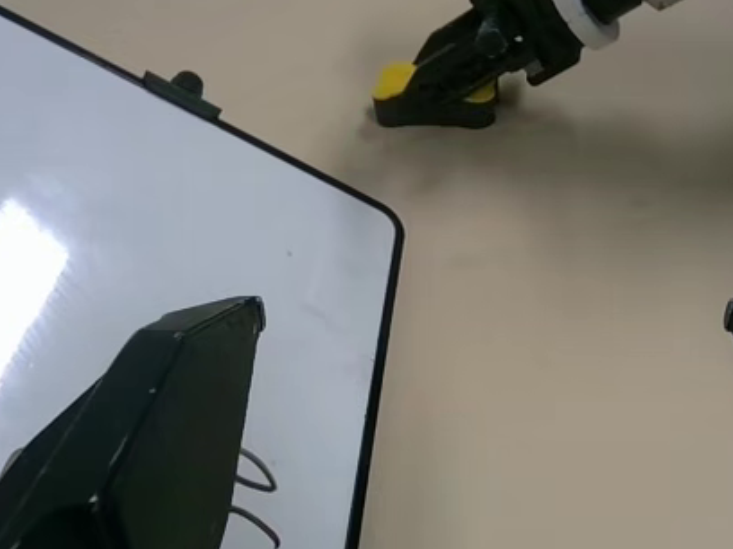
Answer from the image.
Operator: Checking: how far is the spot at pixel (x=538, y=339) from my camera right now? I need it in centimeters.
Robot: Maybe 28 centimeters.
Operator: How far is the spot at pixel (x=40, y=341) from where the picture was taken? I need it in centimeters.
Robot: That's 21 centimeters.
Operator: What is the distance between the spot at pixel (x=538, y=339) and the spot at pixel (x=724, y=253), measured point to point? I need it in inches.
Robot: 4 inches
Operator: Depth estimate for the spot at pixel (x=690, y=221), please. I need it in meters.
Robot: About 0.30 meters.
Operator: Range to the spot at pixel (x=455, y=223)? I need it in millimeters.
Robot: 328 millimeters.
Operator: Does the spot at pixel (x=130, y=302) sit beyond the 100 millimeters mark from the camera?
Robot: yes
